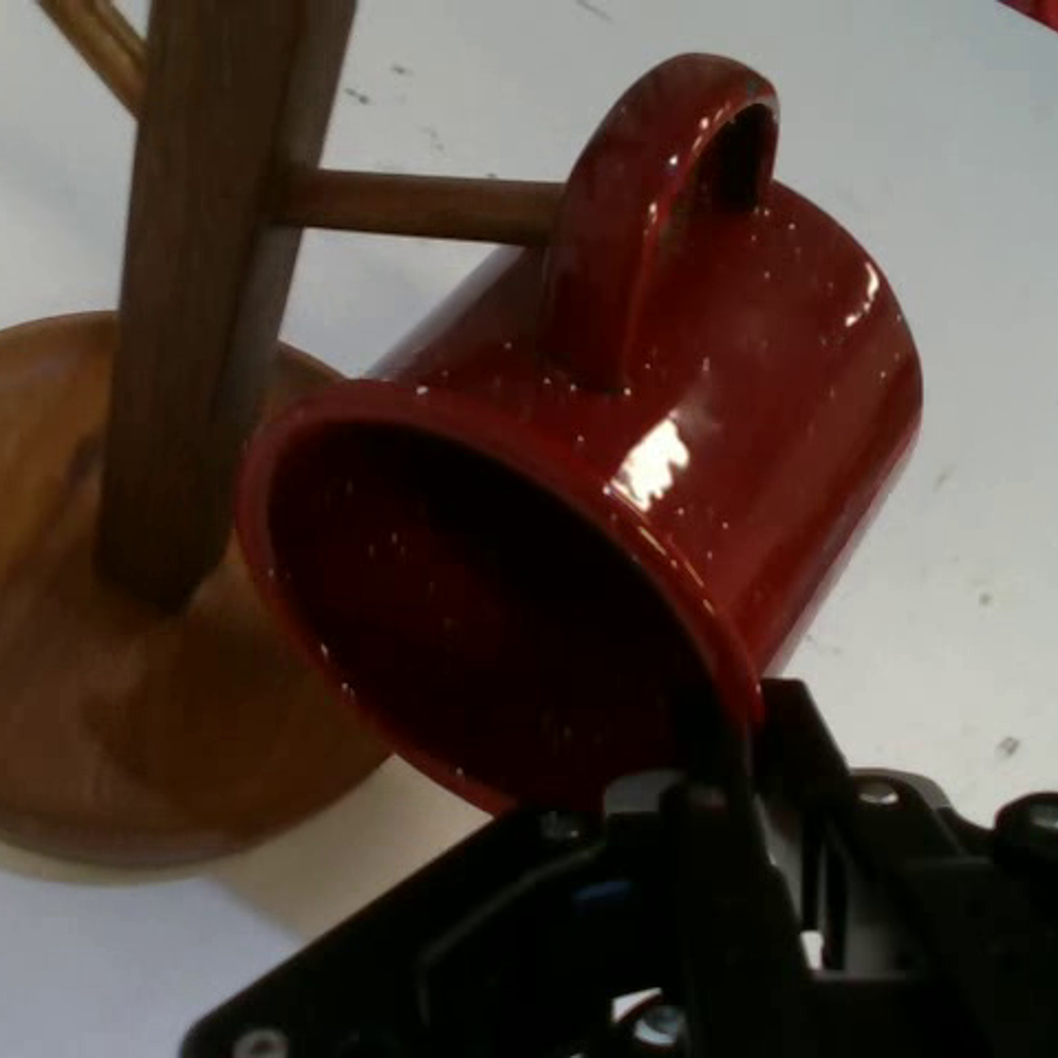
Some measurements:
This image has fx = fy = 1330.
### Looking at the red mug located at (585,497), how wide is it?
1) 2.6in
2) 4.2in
1)

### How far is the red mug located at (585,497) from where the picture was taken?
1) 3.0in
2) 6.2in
2)

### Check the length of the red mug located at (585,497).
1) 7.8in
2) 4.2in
2)

